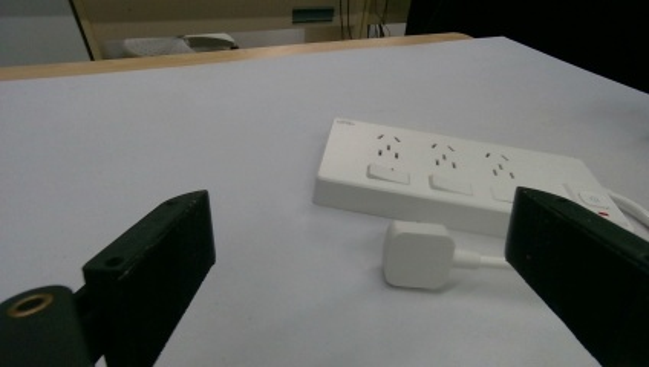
How far off is the spot at pixel (342,311) from whoever took this picture? (Unit: cm)
17.9 cm
Report the depth value at the plug near (417,254). (Unit: cm)
18.3 cm
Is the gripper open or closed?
It's open.
Let me know the depth of the spot at pixel (257,289). (Unit: cm)
18.3 cm
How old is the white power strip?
I can't tell its age from the photo.
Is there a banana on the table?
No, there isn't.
